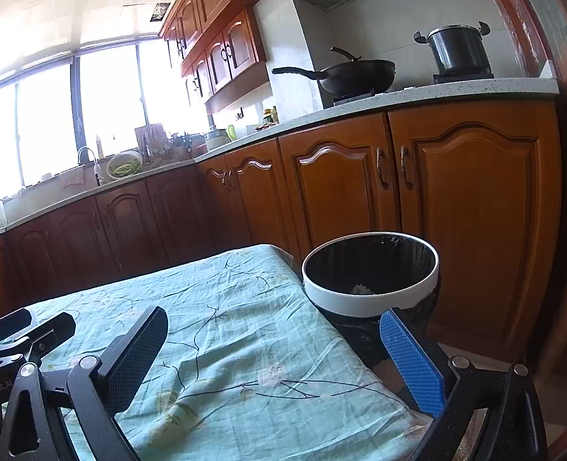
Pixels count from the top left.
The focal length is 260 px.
Q: Less than 30 in from the camera: is that where pixel <57, 290> is?
A: no
Q: Please tell me the depth of pixel <98, 267> as seen from the camera. (Unit: inches)
A: 49.9 in
Q: Report the depth value at pixel <461, 369>. (Unit: inches)
A: 2.3 in
Q: Please report the distance between the lens and pixel <182, 51>. (Unit: inches)
A: 62.0 in
Q: Next, the distance between pixel <380, 140> and pixel <461, 369>. (Unit: inches)
A: 25.4 in
Q: Please estimate how far pixel <98, 267> lies from pixel <57, 290>. (Unit: inches)
A: 13.4 in
Q: Give me the direct distance from pixel <321, 220> to pixel <182, 51>. (Unit: inches)
A: 72.2 in
